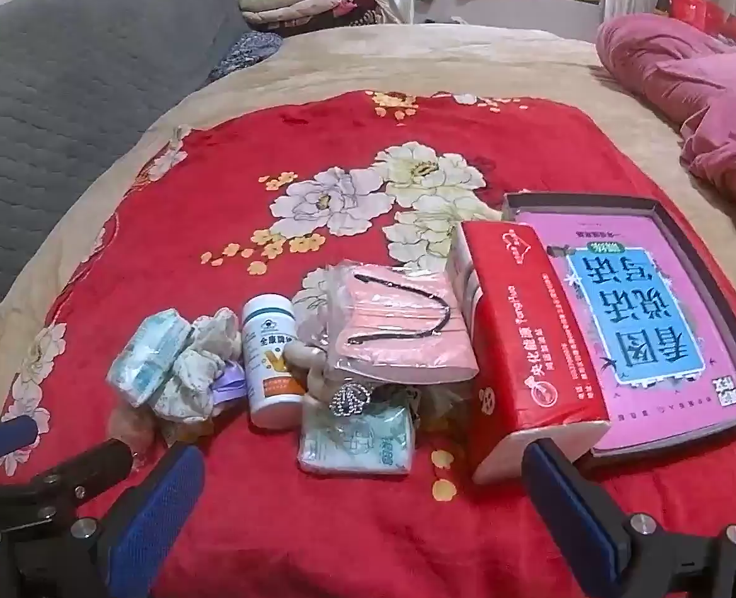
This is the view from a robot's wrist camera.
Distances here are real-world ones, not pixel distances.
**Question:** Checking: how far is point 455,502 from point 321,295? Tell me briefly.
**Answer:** Point 455,502 and point 321,295 are 9.1 in apart.

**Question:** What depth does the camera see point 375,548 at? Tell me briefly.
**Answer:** The z-distance from the camera to point 375,548 is 8.0 in.

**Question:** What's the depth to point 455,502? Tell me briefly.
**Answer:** Point 455,502 appears at a camera distance of 8.6 in.

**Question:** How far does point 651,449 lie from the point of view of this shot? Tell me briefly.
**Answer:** The distance between the lens and point 651,449 is 8.3 in.

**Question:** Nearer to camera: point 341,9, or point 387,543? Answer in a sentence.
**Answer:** Of point 341,9 and point 387,543, the lower depth value goes to point 387,543.

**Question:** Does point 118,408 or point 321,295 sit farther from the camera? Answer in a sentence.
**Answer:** Of point 118,408 and point 321,295, the more remote from the camera is point 321,295.

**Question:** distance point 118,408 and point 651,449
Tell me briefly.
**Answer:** As the crow flies, point 118,408 to point 651,449 is 16.8 in.

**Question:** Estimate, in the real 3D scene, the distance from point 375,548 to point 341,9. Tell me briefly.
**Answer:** The 3D distance between point 375,548 and point 341,9 comes to 81.7 in.

